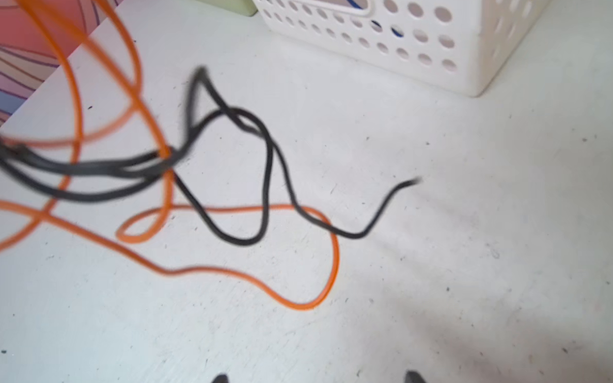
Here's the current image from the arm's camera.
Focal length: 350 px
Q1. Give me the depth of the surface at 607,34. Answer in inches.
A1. About 7.1 inches

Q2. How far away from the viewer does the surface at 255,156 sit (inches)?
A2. About 9.6 inches

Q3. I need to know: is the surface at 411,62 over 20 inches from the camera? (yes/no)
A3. No

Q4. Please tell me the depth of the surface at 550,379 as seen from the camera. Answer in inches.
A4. About 5.0 inches

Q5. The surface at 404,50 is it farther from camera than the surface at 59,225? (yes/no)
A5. No

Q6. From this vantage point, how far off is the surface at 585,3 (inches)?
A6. About 7.6 inches

